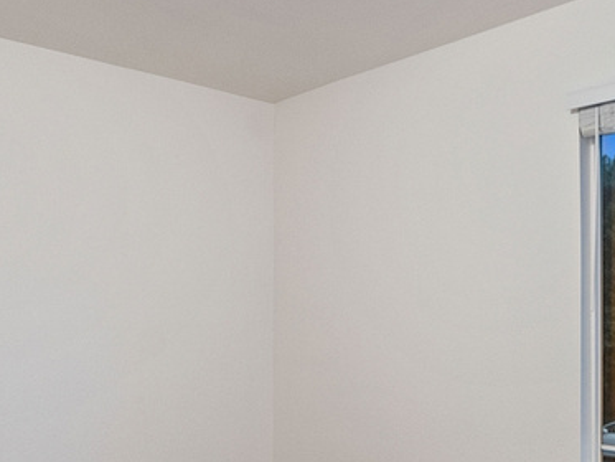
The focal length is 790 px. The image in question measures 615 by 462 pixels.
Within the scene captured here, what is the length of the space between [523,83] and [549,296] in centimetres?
94

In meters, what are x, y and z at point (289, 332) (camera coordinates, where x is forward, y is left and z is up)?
(4.65, 0.11, -0.61)

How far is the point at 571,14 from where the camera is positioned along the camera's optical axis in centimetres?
331

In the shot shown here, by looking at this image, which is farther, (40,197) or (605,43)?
(40,197)

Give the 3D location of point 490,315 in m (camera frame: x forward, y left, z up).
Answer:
(3.51, -0.83, -0.39)

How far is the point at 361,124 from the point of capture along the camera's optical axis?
14.0 ft

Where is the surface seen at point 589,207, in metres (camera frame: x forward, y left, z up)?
(3.23, -1.16, 0.09)

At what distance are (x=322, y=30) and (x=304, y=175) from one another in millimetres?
1144

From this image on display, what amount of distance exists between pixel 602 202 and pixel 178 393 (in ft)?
7.93

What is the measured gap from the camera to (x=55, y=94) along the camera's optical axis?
3.96 metres

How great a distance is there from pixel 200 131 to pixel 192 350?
4.08 ft

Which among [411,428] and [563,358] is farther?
[411,428]

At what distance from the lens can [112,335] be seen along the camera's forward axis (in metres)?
4.06

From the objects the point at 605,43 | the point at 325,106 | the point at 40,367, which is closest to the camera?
the point at 605,43

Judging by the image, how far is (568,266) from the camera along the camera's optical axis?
3.23 m

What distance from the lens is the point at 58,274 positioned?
12.8 feet

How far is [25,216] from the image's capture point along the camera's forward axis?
380cm

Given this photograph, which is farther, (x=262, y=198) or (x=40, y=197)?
(x=262, y=198)

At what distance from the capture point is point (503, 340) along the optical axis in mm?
3444

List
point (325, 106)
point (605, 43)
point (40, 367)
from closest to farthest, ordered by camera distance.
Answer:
point (605, 43)
point (40, 367)
point (325, 106)

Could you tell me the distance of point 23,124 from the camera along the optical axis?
12.6 feet

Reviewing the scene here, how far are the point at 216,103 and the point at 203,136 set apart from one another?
8.7 inches

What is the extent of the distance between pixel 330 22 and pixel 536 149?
41.6 inches
